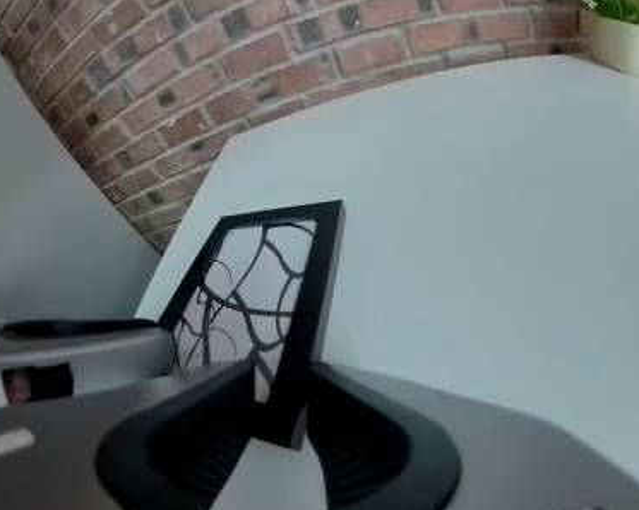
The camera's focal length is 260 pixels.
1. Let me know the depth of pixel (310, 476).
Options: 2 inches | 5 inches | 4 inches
4 inches
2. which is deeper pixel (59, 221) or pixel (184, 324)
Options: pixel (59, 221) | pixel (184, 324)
pixel (59, 221)
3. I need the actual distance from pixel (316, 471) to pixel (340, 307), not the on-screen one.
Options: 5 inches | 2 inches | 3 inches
3 inches
